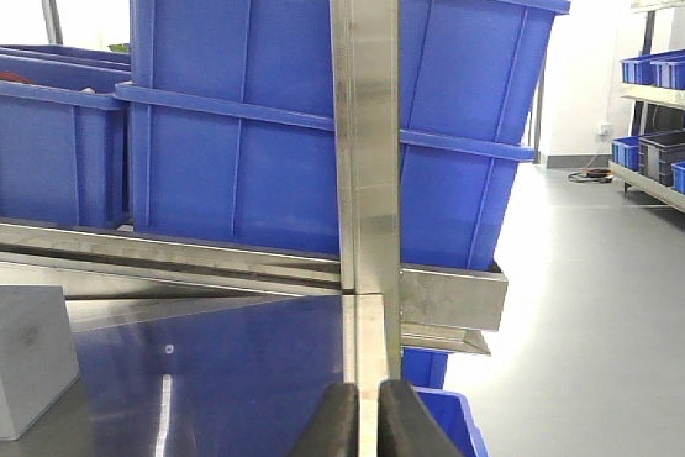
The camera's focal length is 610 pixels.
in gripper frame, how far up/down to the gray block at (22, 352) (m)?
0.138 meters down
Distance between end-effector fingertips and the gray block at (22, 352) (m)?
about 0.396 meters
